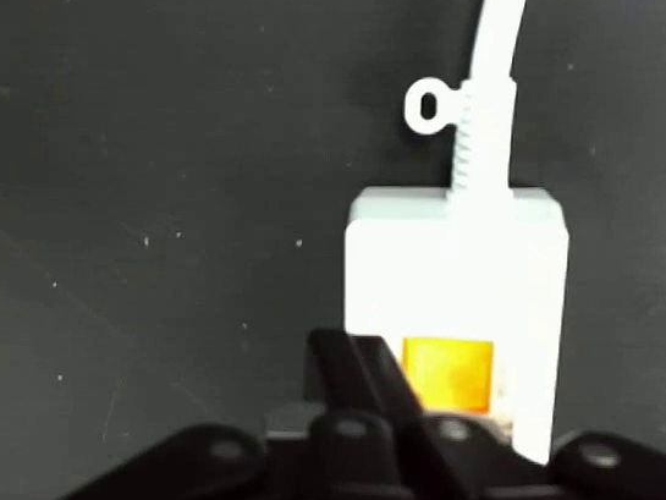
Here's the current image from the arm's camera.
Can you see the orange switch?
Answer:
yes
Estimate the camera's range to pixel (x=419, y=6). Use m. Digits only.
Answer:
0.233
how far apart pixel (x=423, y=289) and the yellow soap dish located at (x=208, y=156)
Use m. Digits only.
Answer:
not in frame
